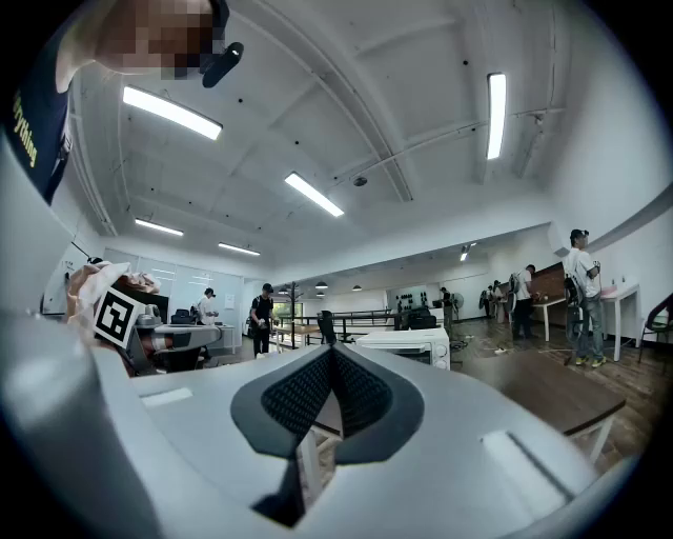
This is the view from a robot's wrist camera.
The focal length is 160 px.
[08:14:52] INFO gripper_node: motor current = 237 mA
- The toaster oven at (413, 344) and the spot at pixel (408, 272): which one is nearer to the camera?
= toaster oven at (413, 344)
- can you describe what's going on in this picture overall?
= it's a fisheye view of a big white room with long ceiling lights, where several people are standing around at tables and workspaces. a pale gripper with dark textured jaws fills the bottom of the view. someone with a blurred face is leaning in at the top left.
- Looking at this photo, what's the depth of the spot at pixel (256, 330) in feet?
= 10.2
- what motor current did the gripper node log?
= the logged motor current was 237 mA.
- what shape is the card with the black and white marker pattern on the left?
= it's a square, tilted a bit to one side.
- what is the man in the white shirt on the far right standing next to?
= a white table
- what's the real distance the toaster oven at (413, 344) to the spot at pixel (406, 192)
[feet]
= 10.5
